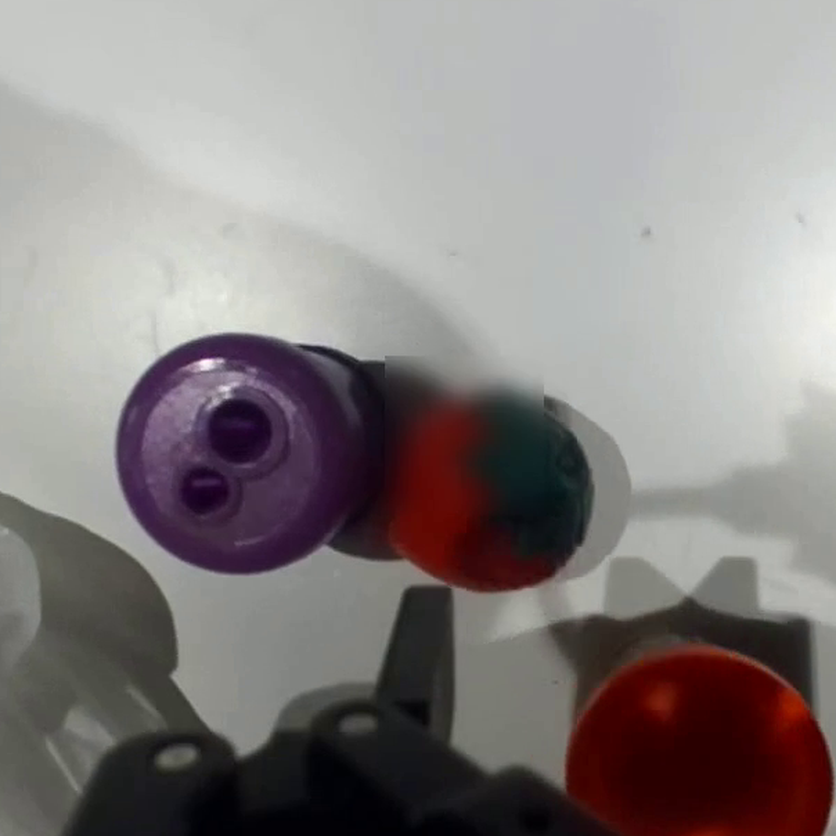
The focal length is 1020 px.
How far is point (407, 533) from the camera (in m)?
0.204
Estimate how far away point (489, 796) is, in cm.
9.4
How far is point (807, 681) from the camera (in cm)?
24.7
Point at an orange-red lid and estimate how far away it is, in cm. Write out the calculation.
Pixel: (695, 766)
Edges: (566, 767), (821, 734)
Size in the image = √((821 − 566)² + (767 − 734)²) = 257 px
Real size ≈ 4.8 cm
Depth = focal length × real size ÷ size in the image = 1020 × 4.8 ÷ 257 = 19.1 cm
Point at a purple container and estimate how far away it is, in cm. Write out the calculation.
Pixel: (252, 420)
Edges: (249, 335), (249, 572)
Size in the image = 572 − 335 = 237 px
Real size ≈ 4.4 cm
Depth = focal length × real size ÷ size in the image = 1020 × 4.4 ÷ 237 = 18.9 cm
